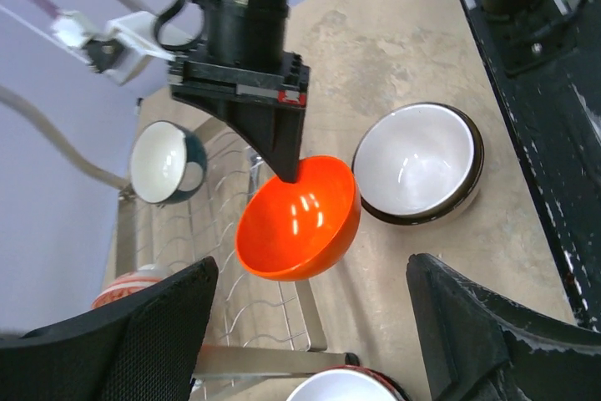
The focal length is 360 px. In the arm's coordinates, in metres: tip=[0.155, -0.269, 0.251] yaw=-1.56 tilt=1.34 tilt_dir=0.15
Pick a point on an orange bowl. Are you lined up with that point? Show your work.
Orange bowl: pixel (299, 223)
Spot straight below the gripper: (459, 331)
Error right in the picture ≈ -0.100 m
Error up in the picture ≈ 0.086 m
Picture right, in the arm's axes = (cos(yaw), sin(yaw)) = (cos(-1.56), sin(-1.56)) = (0.011, -1.000)
Picture up, in the arm's axes = (-sin(yaw), cos(yaw)) = (1.000, 0.011)
Move = error right × picture right + error up × picture up = -0.100 × (0.011, -1.000) + 0.086 × (1.000, 0.011) = (0.085, 0.101) m
Goal = tip + move = (0.155, -0.269) + (0.085, 0.101) = (0.240, -0.168) m
Distance to move = √(0.085² + 0.101²) = 0.132 m
Lined up (within 0.02 m)? 0.132 ≥ 0.02, so no
